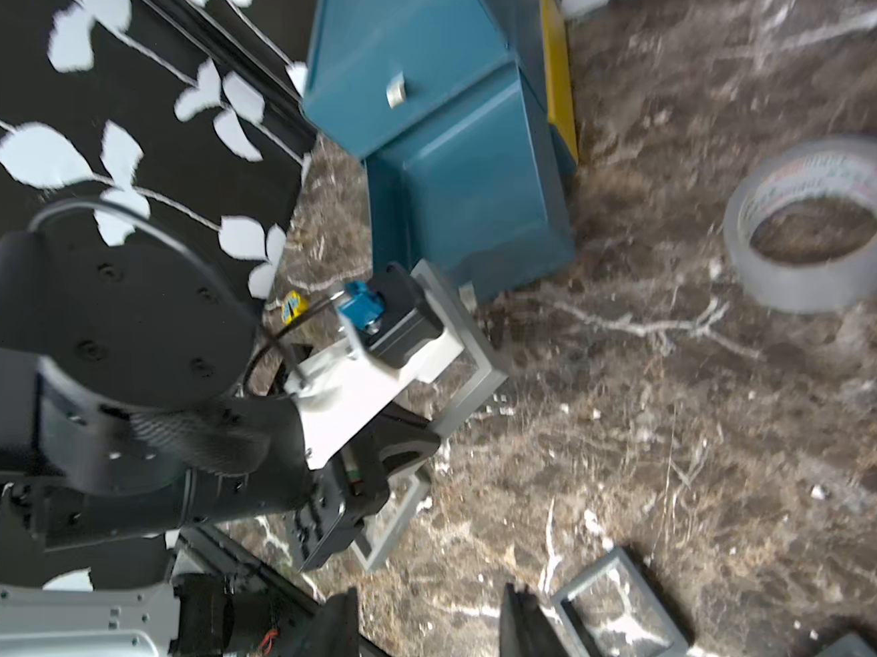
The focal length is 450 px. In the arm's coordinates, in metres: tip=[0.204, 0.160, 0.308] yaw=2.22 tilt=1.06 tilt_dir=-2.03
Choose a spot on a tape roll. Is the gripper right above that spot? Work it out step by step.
Tape roll: at (849, 168)
Going straight down, the gripper lands at: (698, 591)
Error right in the picture ≈ 0.149 m
Error up in the picture ≈ 0.239 m
Picture right, in the arm's axes = (cos(yaw), sin(yaw)) = (cos(2.22), sin(2.22)) = (-0.605, 0.797)
Picture up, in the arm's axes = (-sin(yaw), cos(yaw)) = (-0.797, -0.605)
Move = error right × picture right + error up × picture up = 0.149 × (-0.605, 0.797) + 0.239 × (-0.797, -0.605) = (-0.281, -0.026) m
New position = tip + move = (0.204, 0.160) + (-0.281, -0.026) = (-0.077, 0.134) m
Distance to move = √((-0.281)² + (-0.026)²) = 0.282 m
Lined up (within 0.02 m)? 0.282 ≥ 0.02, so no
